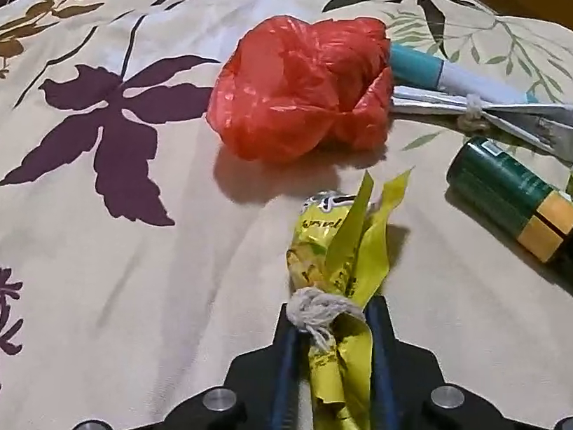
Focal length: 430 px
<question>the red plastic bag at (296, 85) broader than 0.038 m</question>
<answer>yes</answer>
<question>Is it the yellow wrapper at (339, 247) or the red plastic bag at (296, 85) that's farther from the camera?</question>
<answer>the red plastic bag</answer>
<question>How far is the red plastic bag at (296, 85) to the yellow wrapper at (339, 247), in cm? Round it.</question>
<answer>approx. 6 cm</answer>
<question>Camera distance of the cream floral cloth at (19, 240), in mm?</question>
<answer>approx. 138 mm</answer>
